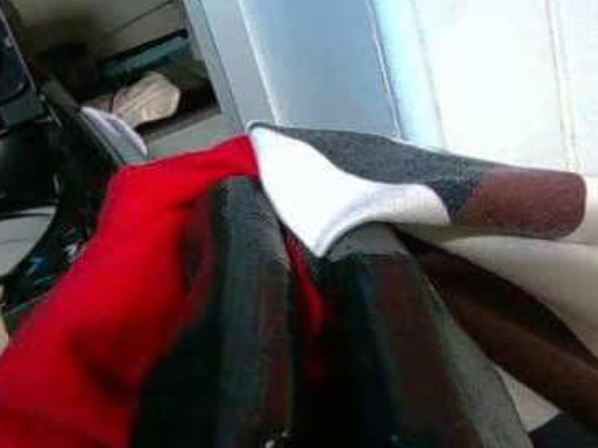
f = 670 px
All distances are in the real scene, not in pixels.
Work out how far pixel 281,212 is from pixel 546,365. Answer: Around 1.5in.
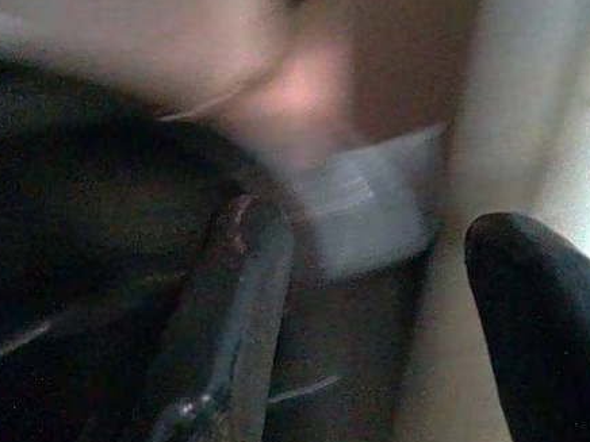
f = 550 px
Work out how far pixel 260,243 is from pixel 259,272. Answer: Around 0.2in.
